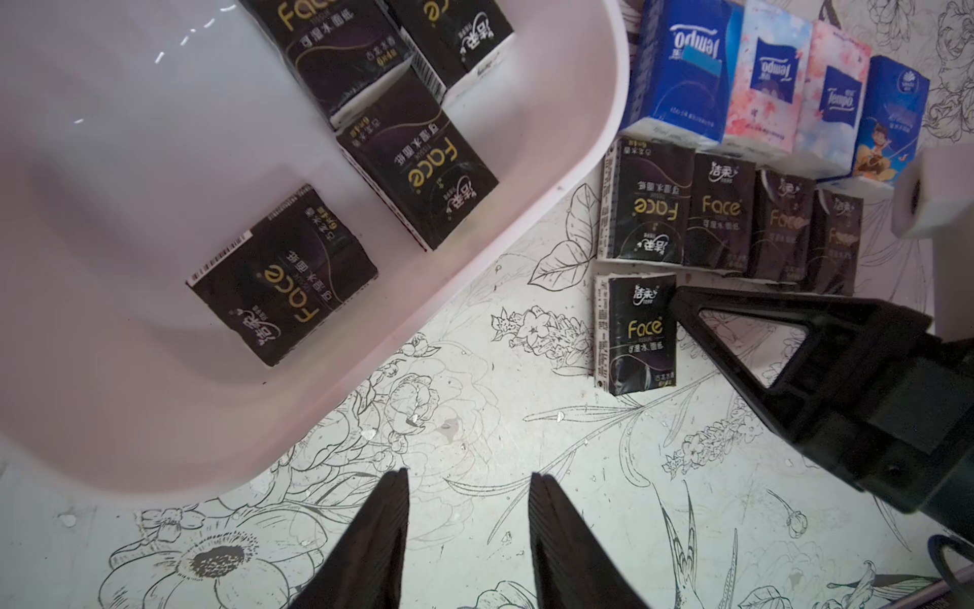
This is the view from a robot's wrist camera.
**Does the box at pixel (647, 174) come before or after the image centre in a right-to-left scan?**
Before

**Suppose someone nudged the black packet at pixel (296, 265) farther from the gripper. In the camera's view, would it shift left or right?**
Left

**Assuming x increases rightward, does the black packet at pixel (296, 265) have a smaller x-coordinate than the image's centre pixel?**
Yes

